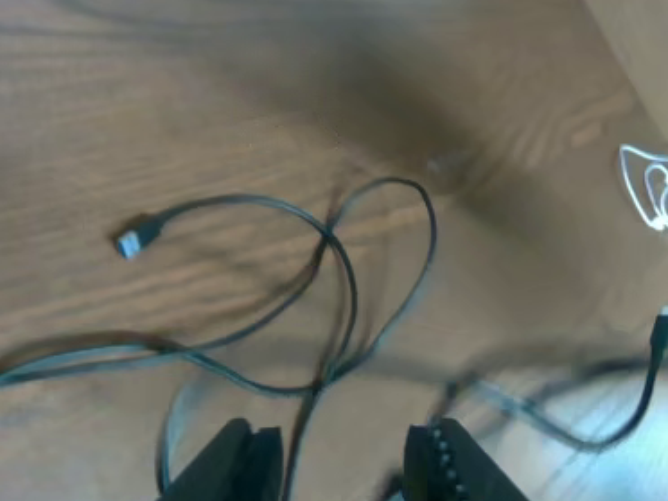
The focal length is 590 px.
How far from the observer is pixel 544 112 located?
27.70 inches

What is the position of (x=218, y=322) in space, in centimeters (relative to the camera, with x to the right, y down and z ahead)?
(-7.3, 4.5, 37.2)

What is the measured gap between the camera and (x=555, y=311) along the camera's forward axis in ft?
1.897

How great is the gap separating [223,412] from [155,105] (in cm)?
21.0

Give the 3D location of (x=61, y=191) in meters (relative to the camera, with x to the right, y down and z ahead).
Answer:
(-0.160, -0.035, 0.345)

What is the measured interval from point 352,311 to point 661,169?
2.102 feet

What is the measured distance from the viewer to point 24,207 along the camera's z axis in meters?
0.330

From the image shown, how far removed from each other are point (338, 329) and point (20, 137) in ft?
0.780

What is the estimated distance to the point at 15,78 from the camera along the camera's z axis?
13.85 inches

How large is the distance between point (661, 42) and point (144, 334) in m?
0.852

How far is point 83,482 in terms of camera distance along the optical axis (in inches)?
11.87

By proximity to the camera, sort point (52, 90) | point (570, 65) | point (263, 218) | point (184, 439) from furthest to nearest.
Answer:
point (570, 65)
point (263, 218)
point (52, 90)
point (184, 439)

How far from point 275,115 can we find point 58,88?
0.515ft

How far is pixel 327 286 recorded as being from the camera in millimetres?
431

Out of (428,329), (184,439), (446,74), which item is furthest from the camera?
(446,74)

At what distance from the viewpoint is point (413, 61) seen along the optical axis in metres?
0.584

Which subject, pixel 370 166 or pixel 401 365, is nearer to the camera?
pixel 401 365

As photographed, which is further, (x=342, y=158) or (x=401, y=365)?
(x=342, y=158)

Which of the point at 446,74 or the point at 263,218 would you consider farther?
the point at 446,74

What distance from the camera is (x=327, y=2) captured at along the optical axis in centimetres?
54.1

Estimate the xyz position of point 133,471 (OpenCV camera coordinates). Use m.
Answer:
(-0.108, 0.119, 0.316)

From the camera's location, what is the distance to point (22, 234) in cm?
32.5

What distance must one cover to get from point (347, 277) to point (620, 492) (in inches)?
13.60
